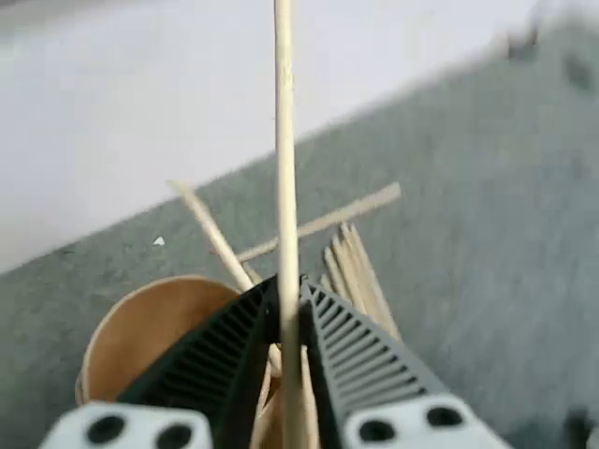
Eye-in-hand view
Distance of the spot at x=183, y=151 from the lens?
43.5 cm from the camera.

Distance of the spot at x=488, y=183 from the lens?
42.7 cm from the camera.

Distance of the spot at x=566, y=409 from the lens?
30.2 cm from the camera.

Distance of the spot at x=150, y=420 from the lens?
7.3 cm from the camera.

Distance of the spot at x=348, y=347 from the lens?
9.6 cm from the camera.

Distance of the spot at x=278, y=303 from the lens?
12.5 cm from the camera.

